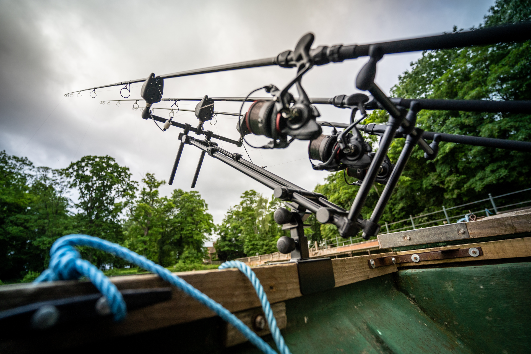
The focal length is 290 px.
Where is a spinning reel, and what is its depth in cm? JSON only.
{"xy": [283, 107], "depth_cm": 40.7}
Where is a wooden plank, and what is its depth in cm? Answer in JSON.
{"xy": [424, 236], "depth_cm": 67.1}
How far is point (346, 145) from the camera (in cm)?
48.3
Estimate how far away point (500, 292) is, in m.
0.537
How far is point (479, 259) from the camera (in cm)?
56.6
